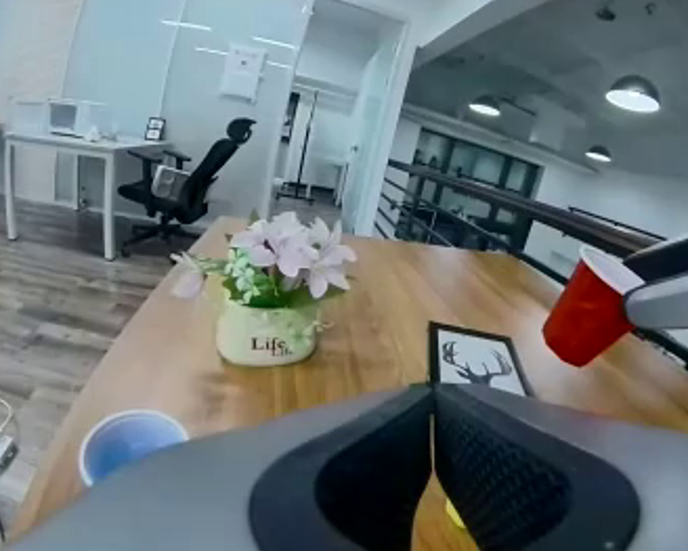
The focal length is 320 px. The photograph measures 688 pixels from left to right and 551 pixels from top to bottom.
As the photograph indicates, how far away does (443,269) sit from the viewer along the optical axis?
2.736ft

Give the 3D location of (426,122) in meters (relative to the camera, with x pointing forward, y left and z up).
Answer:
(4.968, -1.360, 2.675)

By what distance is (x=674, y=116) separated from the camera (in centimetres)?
262.3

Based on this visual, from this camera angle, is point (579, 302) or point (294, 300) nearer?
point (579, 302)

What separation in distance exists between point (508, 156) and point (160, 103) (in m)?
5.161

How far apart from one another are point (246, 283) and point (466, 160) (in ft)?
18.161

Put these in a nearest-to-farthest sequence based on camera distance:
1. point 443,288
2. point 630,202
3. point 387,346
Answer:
point 387,346, point 443,288, point 630,202

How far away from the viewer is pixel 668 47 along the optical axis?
168.3 cm

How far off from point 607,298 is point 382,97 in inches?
128.68

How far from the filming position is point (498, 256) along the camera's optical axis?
104.4 cm

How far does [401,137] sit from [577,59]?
10.358ft

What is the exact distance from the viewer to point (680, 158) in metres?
2.771

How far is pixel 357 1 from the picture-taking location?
2363 mm

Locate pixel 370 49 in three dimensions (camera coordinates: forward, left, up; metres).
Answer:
(3.422, -0.203, 2.848)

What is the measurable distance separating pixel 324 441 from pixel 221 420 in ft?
0.962

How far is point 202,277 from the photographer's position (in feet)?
1.206

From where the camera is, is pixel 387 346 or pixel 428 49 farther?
pixel 428 49

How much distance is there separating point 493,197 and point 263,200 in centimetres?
227.9

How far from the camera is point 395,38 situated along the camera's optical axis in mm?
2688

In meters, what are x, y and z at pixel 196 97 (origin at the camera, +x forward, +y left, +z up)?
(2.616, 1.421, 1.555)

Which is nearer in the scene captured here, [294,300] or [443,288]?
[294,300]

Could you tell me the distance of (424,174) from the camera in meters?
2.318

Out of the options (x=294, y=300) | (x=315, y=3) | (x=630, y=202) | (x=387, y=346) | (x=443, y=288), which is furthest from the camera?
(x=630, y=202)
